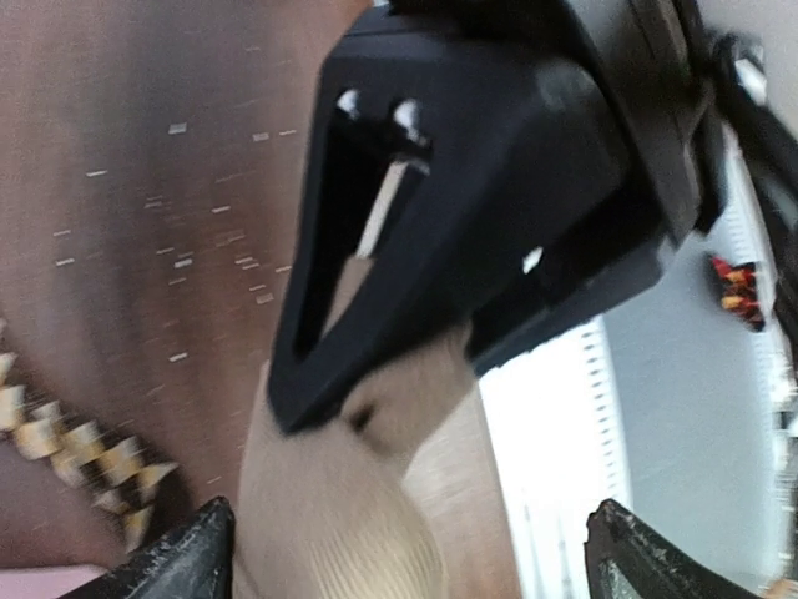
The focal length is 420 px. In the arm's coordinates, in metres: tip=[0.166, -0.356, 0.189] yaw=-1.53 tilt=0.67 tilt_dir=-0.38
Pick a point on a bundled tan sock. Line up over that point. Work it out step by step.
Bundled tan sock: pixel (328, 529)
Where the gripper would land: (329, 438)
Gap right in the picture ≈ -0.024 m
Gap up in the picture ≈ 0.013 m (as if seen from straight overhead; perspective puts the point's pixel below the landing spot)
Picture right, in the arm's axes = (cos(yaw), sin(yaw)) = (cos(-1.53), sin(-1.53)) = (0.041, -0.999)
Picture up, in the arm's axes = (-sin(yaw), cos(yaw)) = (0.999, 0.041)
Move = gap right × picture right + gap up × picture up = -0.024 × (0.041, -0.999) + 0.013 × (0.999, 0.041) = (0.012, 0.025) m
Goal = tip + move = (0.166, -0.356) + (0.012, 0.025) = (0.178, -0.331) m
Distance to move = √(0.012² + 0.025²) = 0.028 m
Lined up to begin with (within 0.02 m)? 0.028 ≥ 0.02, so no
